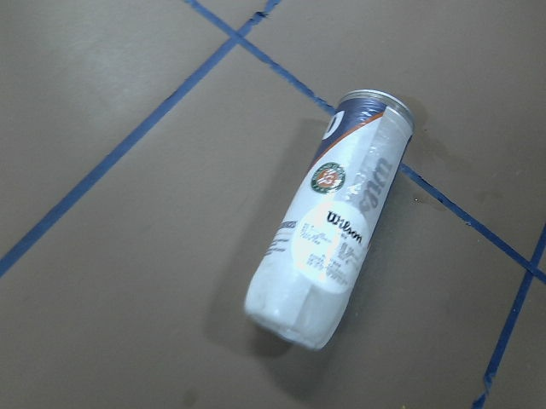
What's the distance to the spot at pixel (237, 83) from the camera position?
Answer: 39.8cm
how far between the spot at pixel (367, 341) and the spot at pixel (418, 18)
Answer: 39.0cm
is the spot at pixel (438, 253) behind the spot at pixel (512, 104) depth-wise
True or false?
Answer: false
